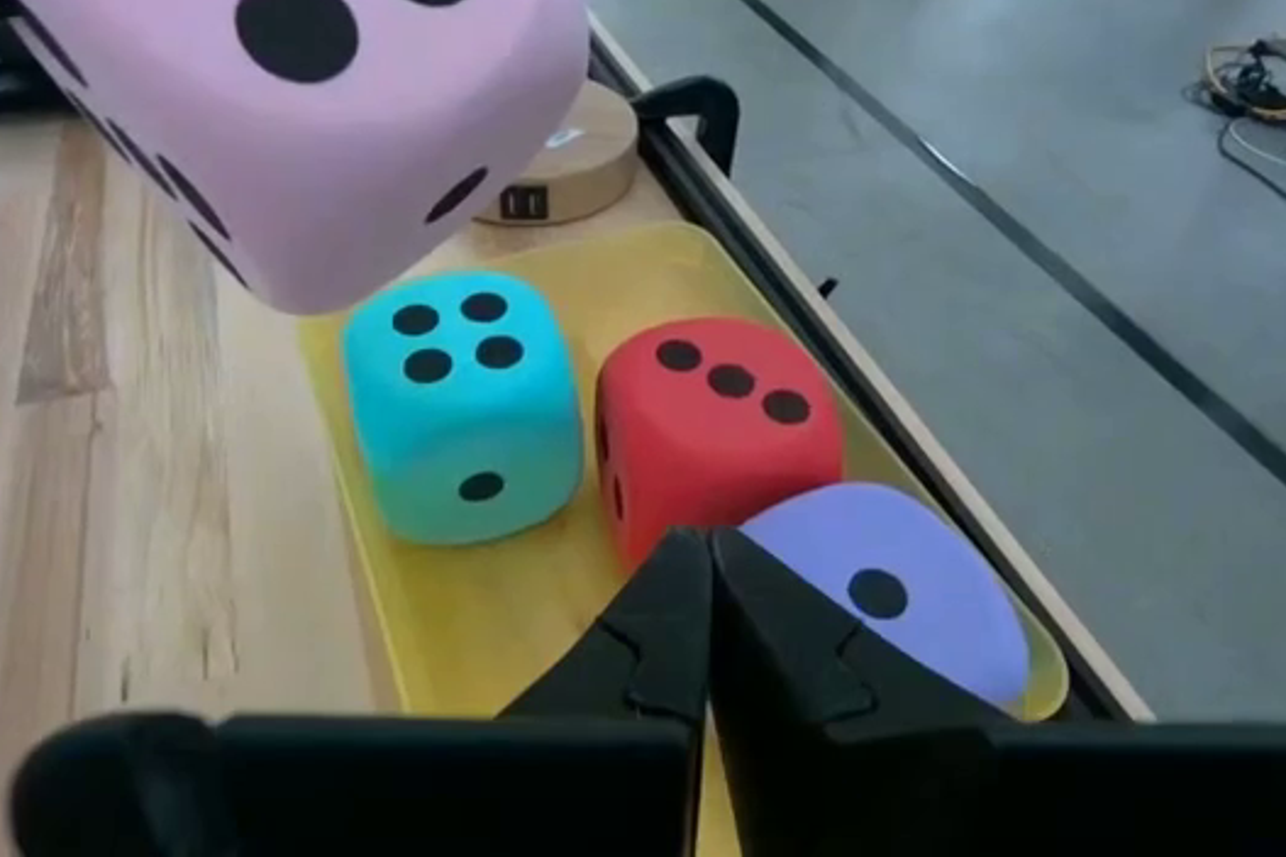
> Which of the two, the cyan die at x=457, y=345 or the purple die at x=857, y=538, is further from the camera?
the cyan die
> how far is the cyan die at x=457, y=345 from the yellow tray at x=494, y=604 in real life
10.2cm
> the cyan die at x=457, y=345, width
7.7cm
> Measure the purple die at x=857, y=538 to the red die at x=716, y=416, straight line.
6.3cm
